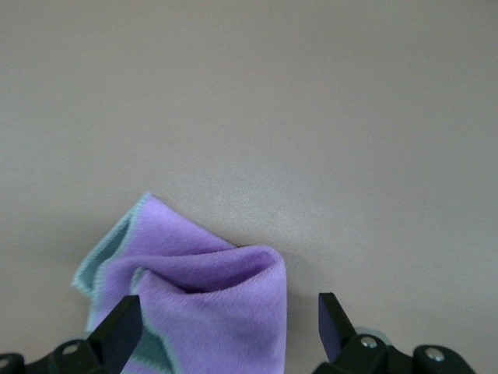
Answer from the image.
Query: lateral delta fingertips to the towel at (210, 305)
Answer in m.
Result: 0.016 left
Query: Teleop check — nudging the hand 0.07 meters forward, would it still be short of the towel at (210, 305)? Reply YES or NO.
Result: NO
